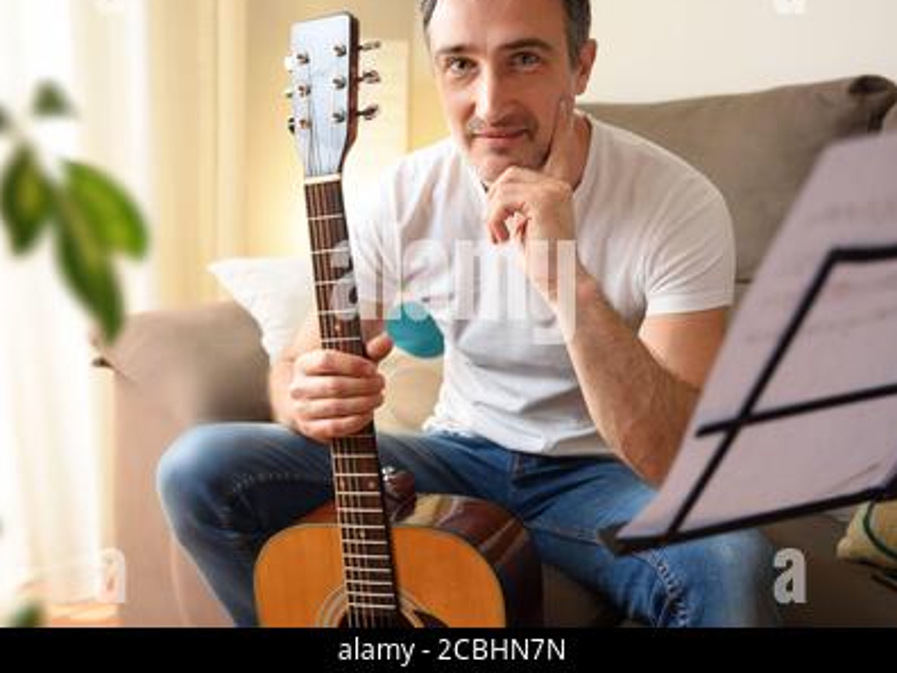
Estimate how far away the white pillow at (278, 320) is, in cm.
165.9
